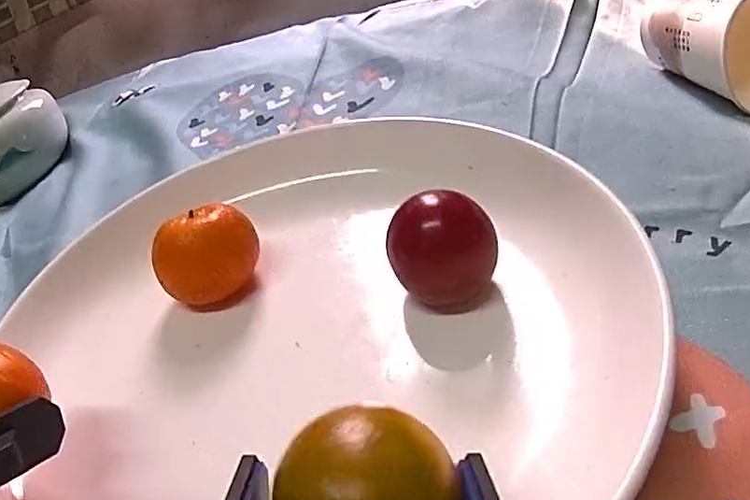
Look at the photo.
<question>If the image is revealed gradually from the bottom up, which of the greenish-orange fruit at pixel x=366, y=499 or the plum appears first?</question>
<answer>the greenish-orange fruit</answer>
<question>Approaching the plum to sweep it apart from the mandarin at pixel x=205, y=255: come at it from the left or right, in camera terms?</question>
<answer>left</answer>
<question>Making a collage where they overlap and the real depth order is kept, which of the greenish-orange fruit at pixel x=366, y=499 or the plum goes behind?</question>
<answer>the plum</answer>
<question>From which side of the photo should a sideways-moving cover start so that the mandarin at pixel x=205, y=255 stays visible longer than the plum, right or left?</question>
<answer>right</answer>
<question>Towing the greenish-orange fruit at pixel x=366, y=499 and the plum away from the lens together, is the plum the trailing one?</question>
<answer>no</answer>
